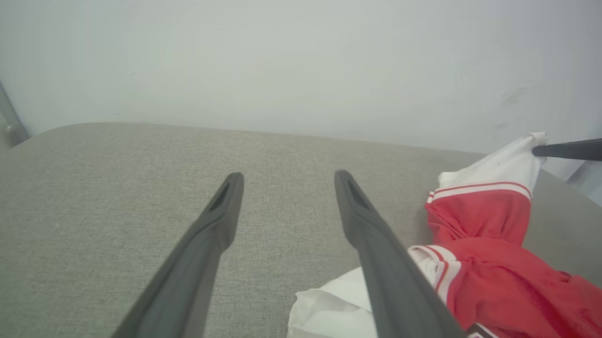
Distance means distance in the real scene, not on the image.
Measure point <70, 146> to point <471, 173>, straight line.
around 55.5 cm

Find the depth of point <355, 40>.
around 54.0 cm

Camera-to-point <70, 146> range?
around 33.6 cm

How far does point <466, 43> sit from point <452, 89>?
around 11.8 cm

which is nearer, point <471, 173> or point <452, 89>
point <471, 173>

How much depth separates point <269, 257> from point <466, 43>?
around 34.4 cm

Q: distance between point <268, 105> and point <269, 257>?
around 45.6 cm

